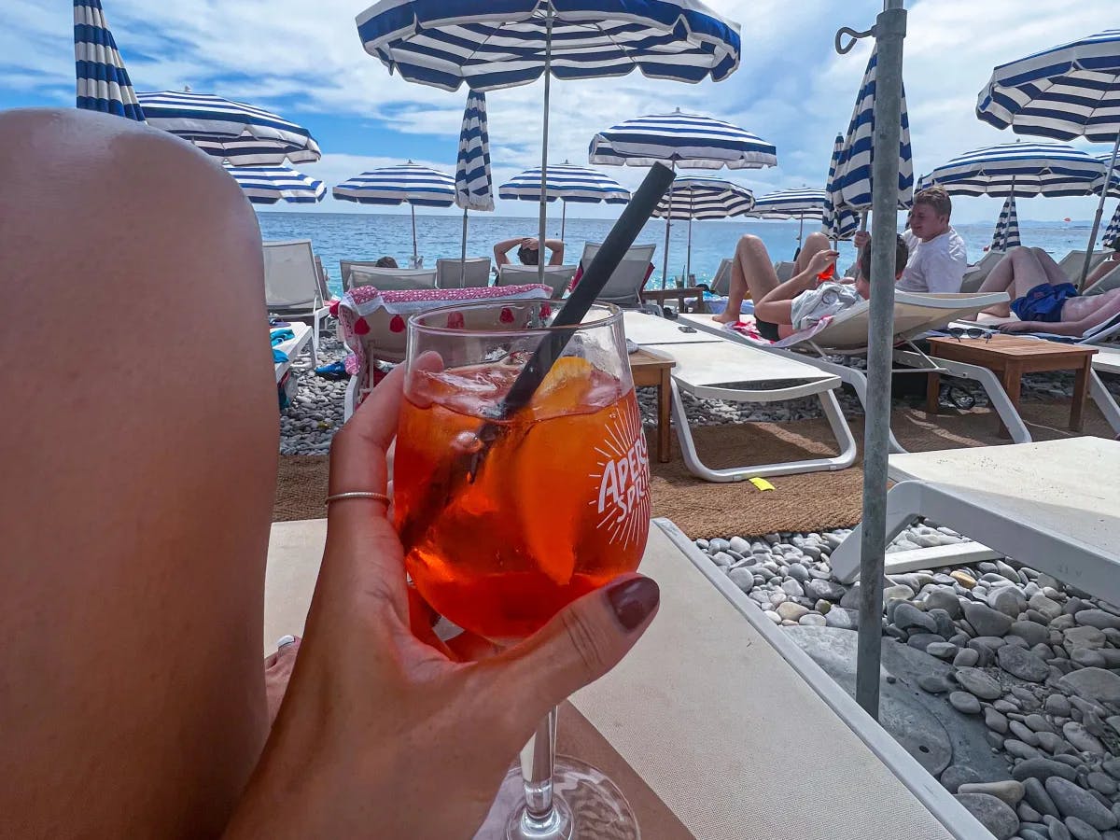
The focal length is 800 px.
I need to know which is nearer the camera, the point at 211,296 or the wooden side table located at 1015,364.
The point at 211,296.
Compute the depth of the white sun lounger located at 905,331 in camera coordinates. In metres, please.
Approximately 3.777 metres.
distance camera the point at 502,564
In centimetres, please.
Approximately 114.2 centimetres.
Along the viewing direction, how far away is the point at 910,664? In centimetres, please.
Approximately 213.9 centimetres.
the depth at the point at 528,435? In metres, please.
Approximately 1.146 metres.
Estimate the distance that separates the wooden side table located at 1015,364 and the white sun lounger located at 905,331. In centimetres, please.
Approximately 48.7 centimetres.
